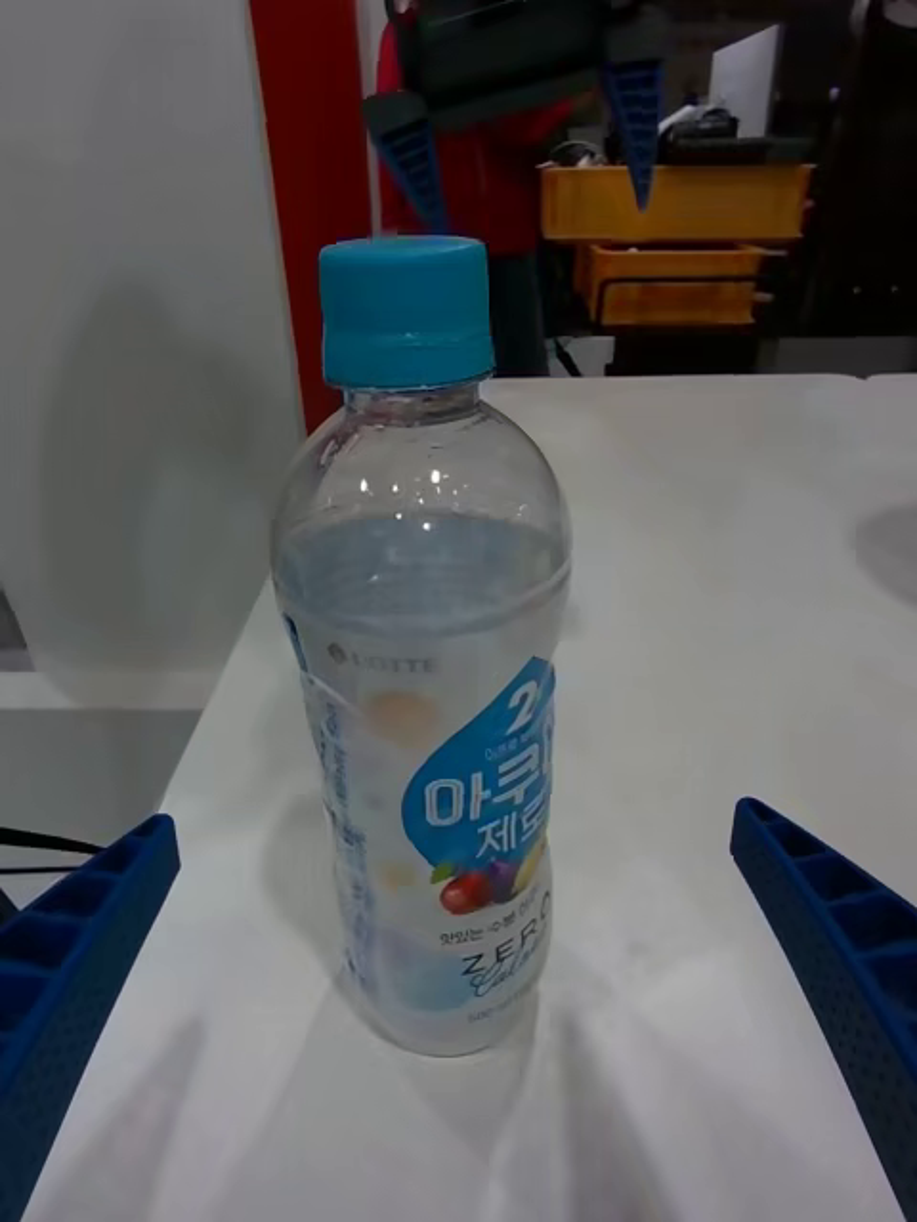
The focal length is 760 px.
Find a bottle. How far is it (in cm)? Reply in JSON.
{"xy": [421, 575], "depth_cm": 13.5}
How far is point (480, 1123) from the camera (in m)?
0.20
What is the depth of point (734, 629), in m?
0.42
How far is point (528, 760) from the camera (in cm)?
16.7
